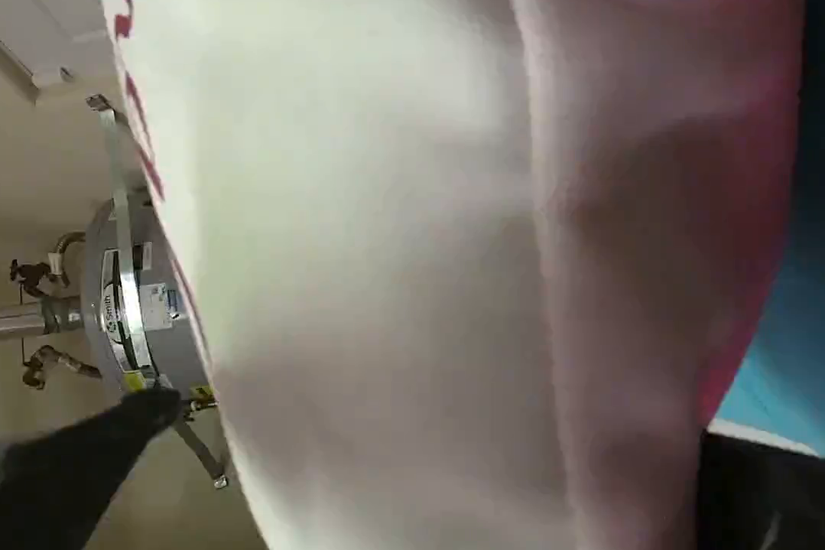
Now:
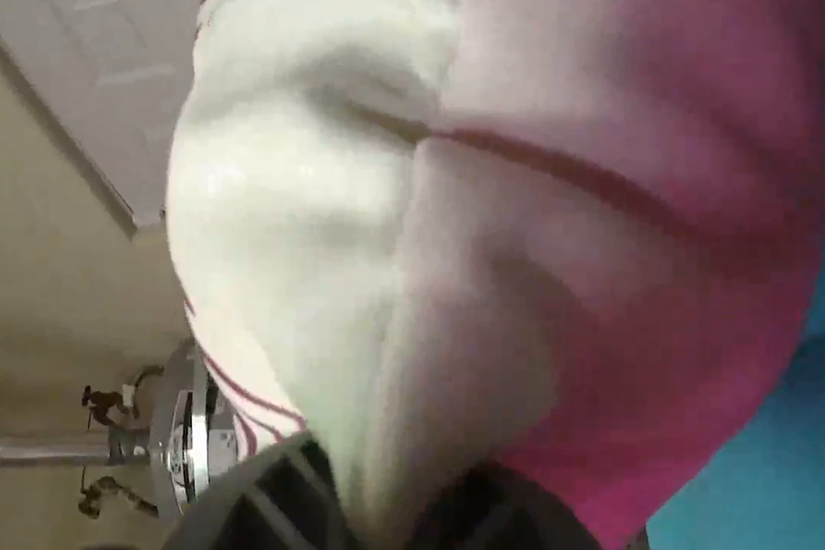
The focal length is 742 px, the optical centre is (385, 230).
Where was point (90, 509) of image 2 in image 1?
[34, 380]
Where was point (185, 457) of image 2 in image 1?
[119, 315]
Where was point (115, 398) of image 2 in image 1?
[43, 269]
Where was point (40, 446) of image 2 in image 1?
out of view
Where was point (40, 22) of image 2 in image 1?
out of view
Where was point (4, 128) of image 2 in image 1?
out of view
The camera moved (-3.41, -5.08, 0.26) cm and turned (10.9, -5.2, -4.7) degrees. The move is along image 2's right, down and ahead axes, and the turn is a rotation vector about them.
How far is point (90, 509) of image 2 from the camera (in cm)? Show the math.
Same point in image 1: (34, 380)
Lens distortion: too large to triangulate
Depth by eye ~ 235.5 cm
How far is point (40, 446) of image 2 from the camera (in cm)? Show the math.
Same point in image 1: out of view, so can't triangulate
Depth by eye ~ 207.3 cm
